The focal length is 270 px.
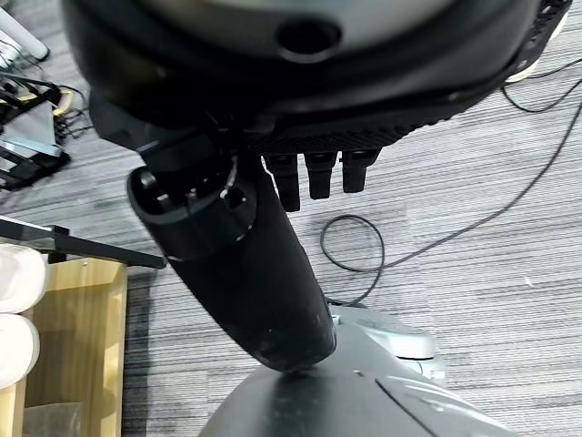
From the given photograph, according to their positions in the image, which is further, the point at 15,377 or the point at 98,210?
the point at 98,210

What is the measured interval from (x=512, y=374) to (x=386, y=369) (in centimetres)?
50.1

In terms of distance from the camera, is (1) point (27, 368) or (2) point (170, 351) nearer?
(1) point (27, 368)

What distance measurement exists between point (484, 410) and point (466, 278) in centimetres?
23.1

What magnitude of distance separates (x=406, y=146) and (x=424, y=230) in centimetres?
20.3

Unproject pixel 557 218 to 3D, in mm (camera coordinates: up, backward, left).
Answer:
(15, -526, -524)

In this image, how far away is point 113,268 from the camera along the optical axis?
63.5 cm

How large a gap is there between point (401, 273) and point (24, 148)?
1.09m

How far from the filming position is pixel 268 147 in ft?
0.22

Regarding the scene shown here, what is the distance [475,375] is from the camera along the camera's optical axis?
0.49 meters

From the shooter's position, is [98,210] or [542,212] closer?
[542,212]

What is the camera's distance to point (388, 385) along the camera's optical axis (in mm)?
132

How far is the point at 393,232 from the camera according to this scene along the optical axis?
588mm

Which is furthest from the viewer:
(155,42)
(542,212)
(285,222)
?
(542,212)

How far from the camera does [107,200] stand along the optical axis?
0.79 meters

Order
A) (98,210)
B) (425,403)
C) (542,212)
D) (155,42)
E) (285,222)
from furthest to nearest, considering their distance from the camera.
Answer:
1. (98,210)
2. (542,212)
3. (425,403)
4. (285,222)
5. (155,42)

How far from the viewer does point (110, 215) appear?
2.530 ft

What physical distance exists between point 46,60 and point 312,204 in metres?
1.13

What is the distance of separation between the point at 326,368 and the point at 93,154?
97.4cm

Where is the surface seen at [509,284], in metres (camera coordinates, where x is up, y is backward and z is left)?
(-0.109, -0.516, -0.419)

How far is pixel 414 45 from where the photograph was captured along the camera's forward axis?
0.140 feet

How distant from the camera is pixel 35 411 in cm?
49.6

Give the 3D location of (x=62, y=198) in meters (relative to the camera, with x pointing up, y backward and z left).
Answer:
(0.087, -0.826, 0.680)
